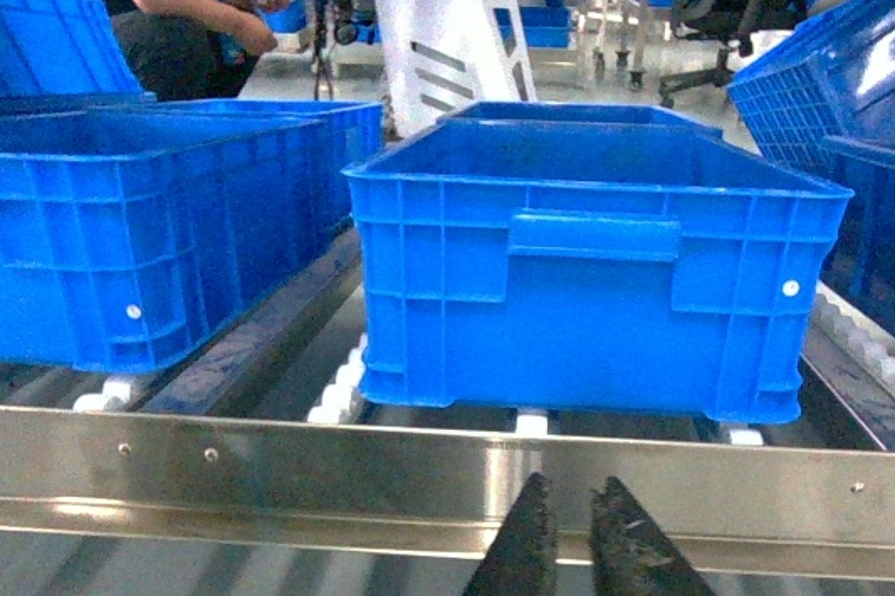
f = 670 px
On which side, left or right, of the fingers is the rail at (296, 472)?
left
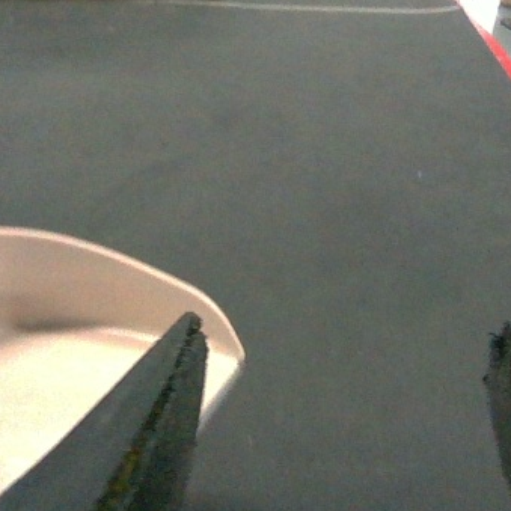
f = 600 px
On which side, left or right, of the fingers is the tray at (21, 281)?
left
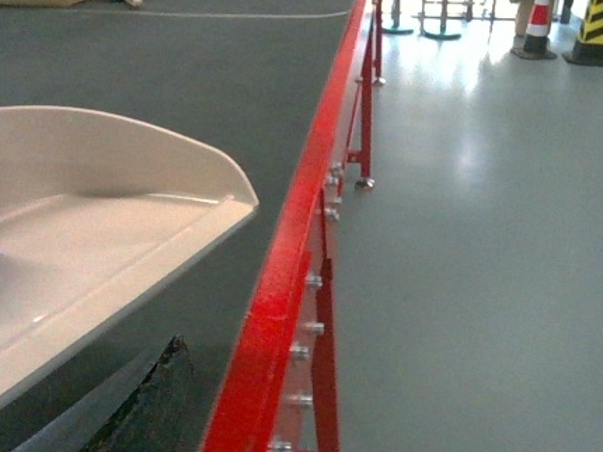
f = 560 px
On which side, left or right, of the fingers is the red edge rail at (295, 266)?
left
